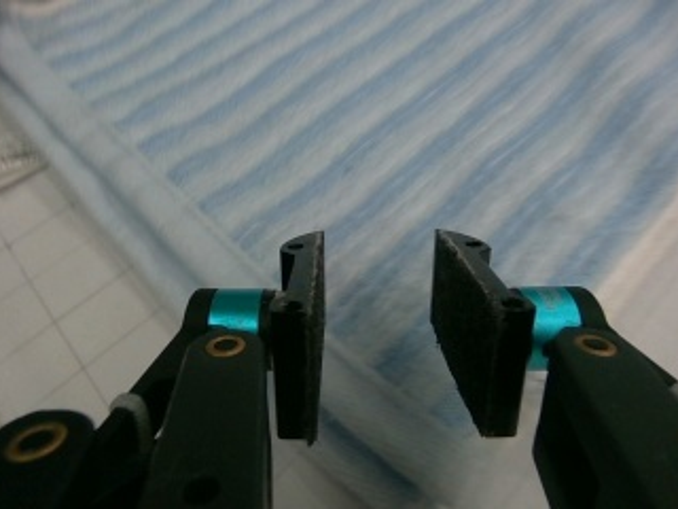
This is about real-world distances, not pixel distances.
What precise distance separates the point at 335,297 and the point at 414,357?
0.089 ft

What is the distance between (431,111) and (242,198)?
76 mm

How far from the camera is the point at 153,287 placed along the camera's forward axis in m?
0.138

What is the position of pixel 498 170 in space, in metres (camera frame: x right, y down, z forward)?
(0.052, -0.027, 0.150)

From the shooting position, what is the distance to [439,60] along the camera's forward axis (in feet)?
0.608

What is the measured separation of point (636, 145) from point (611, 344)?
120mm

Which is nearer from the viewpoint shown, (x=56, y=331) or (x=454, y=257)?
(x=454, y=257)

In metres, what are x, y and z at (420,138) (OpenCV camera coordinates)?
(0.029, -0.040, 0.162)

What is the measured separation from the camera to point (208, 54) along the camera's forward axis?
0.200 metres

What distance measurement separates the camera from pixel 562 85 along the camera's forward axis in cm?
17.1

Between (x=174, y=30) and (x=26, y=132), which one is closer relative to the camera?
(x=26, y=132)

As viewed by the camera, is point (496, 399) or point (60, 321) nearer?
point (496, 399)

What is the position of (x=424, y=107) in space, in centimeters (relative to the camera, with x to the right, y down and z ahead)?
(3.2, -5.4, 17.1)

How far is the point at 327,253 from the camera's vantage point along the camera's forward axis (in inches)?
5.47

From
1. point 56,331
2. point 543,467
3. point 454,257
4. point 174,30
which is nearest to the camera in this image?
point 543,467

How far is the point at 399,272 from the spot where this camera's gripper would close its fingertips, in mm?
24

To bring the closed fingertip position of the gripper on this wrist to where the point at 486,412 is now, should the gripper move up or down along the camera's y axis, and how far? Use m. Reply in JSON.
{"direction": "down", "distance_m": 0.018}

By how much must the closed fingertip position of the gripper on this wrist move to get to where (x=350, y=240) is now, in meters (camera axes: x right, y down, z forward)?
(-0.004, -0.011, 0.029)

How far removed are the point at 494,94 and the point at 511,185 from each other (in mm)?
45

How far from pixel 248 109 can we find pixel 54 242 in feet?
0.275

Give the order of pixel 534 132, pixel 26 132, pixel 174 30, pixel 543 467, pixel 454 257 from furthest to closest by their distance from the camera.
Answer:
pixel 174 30, pixel 26 132, pixel 534 132, pixel 454 257, pixel 543 467

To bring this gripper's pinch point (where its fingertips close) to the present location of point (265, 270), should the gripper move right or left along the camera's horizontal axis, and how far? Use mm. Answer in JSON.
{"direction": "left", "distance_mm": 28}

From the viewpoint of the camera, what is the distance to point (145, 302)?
0.443 ft

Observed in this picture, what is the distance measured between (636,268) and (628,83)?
0.082 m

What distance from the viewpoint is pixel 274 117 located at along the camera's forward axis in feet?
0.571

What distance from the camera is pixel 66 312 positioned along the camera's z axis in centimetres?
13.5

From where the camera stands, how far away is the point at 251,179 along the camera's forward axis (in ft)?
0.518
